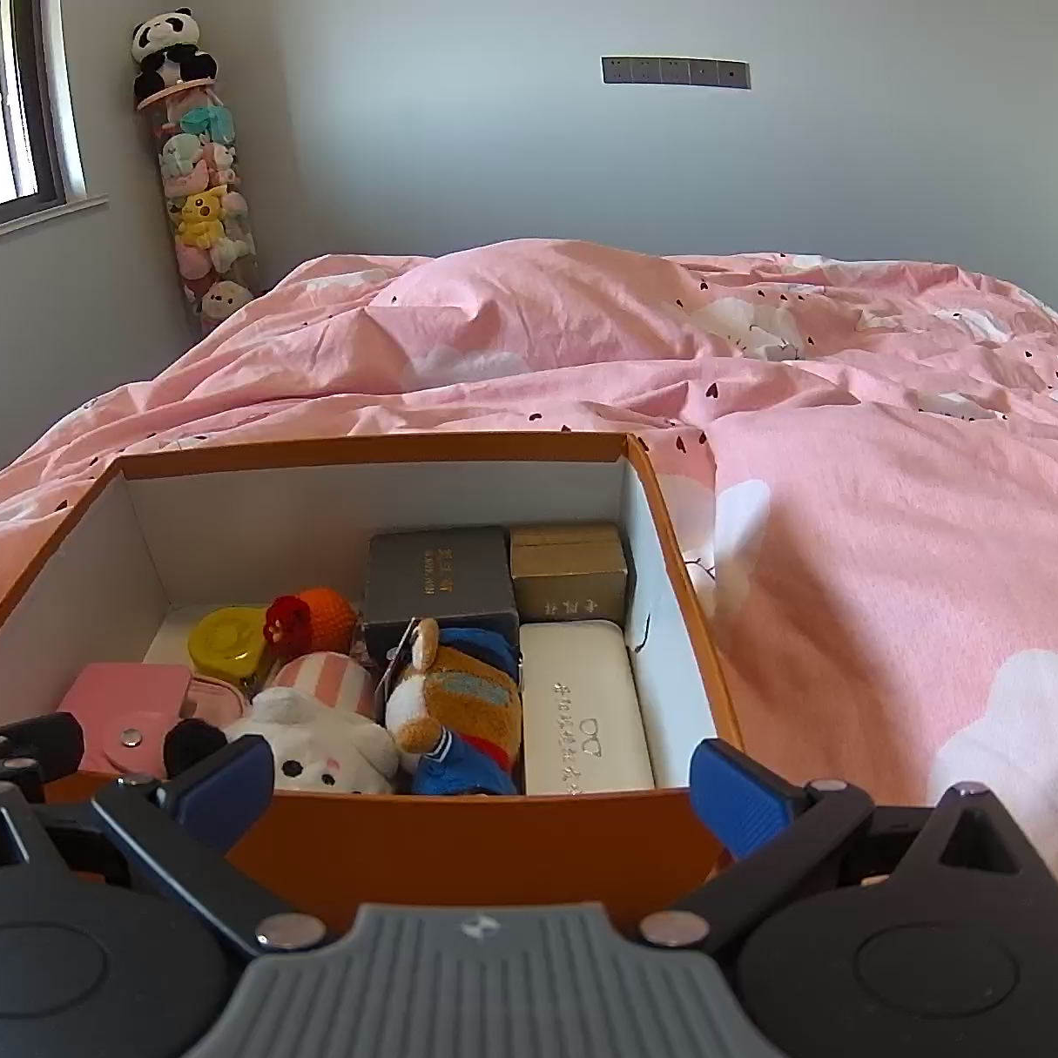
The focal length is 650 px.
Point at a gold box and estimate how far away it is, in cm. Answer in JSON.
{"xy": [569, 565], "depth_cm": 32.9}
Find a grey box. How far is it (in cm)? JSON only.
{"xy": [439, 574], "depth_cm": 32.7}
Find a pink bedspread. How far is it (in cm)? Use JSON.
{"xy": [886, 539], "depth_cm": 26.1}
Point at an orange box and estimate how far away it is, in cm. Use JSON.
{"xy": [461, 838], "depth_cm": 17.4}
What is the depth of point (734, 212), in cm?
161.9
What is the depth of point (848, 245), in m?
1.588
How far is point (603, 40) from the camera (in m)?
1.364
